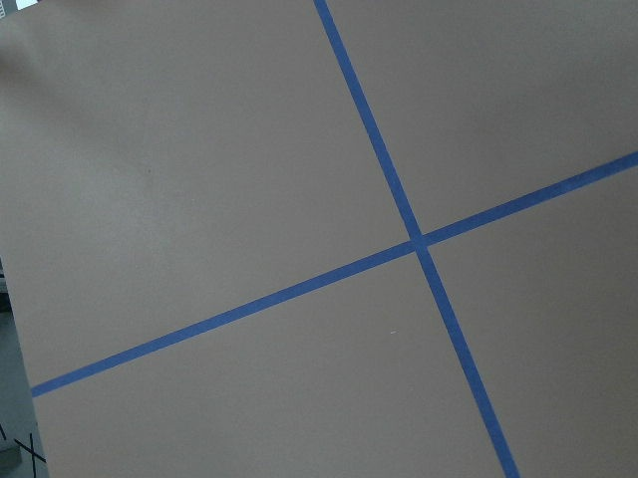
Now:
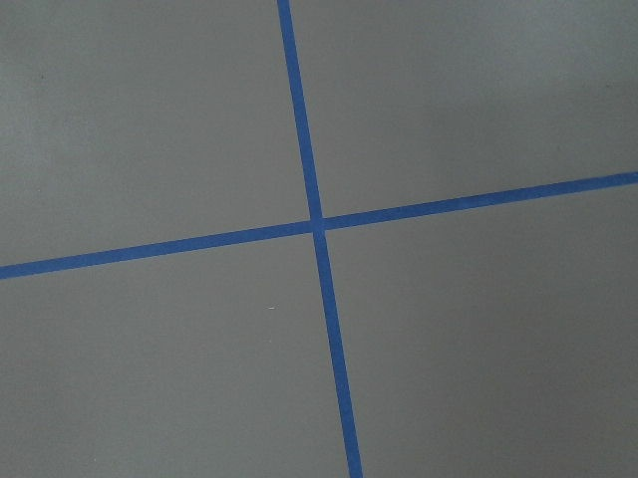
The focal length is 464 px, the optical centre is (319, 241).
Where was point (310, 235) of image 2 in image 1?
[414, 254]
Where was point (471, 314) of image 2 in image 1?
[603, 299]
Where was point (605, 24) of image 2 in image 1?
out of view
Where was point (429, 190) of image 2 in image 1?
[525, 182]
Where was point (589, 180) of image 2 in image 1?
out of view
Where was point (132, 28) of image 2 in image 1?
[211, 107]
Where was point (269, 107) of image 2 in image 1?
[346, 142]
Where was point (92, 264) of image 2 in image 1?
[224, 323]
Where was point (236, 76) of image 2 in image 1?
[310, 122]
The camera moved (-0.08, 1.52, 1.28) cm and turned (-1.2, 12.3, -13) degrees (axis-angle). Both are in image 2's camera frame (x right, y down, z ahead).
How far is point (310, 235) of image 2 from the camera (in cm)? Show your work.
Match in image 1: (414, 254)
Lens distortion: small
Corrected for the turn = (414, 254) rotated by (1.2, -12.3, 13) degrees = (310, 254)
Disparity in y = 254 − 235 = 19 px
Pixels from centre = 254 − 241 = 13 px
Depth = (focal length × move down − pixels from centre × move ahead) ÷ disparity = (464 × 1.52 − 13 × 1.28) ÷ 19 = (705.28 − 16.64) ÷ 19 = 688.64 ÷ 19 = 36.2 cm
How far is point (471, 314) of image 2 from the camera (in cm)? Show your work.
Match in image 1: (603, 299)
Lens distortion: small
Corrected for the turn = (603, 299) rotated by (1.2, -12.3, 13) degrees = (464, 330)
Disparity in y = 330 − 314 = 16 px
Pixels from centre = 330 − 241 = 89 px
Depth = (focal length × move down − pixels from centre × move ahead) ÷ disparity = (464 × 1.52 − 89 × 1.28) ÷ 16 = (705.28 − 113.92) ÷ 16 = 591.36 ÷ 16 = 37.0 cm
